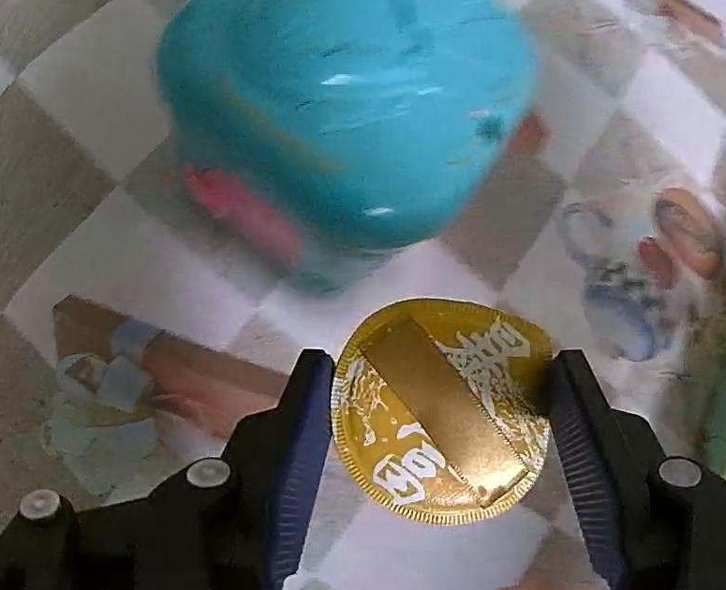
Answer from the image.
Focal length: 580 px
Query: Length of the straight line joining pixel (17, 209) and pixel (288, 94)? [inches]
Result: about 4.9 in
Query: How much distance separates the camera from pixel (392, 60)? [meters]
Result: about 0.121 m
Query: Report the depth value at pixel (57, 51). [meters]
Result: about 0.190 m
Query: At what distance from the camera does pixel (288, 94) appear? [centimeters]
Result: about 11.4 cm
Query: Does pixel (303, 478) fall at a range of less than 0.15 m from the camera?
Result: yes
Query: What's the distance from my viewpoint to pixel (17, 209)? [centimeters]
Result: about 17.6 cm
